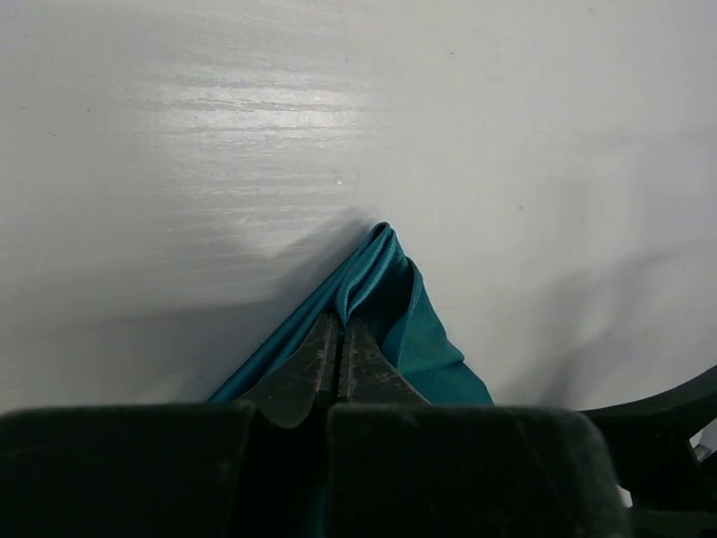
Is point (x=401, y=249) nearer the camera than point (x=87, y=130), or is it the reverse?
That would be point (x=87, y=130).
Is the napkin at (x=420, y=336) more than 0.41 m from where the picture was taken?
No.
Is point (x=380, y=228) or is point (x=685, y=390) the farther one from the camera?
Point (x=685, y=390) lies farther out.
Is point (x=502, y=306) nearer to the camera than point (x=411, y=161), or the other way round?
point (x=411, y=161)
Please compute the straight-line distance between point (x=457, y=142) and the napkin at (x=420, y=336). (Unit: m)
Around 0.084 m.
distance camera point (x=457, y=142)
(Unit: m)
Close to 0.183 m.
